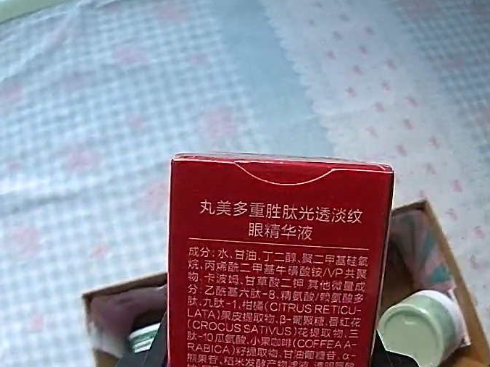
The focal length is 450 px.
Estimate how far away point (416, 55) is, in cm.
56.2
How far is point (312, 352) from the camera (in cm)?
8.6
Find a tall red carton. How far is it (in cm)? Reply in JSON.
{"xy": [274, 247], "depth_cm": 8.3}
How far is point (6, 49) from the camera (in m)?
0.533
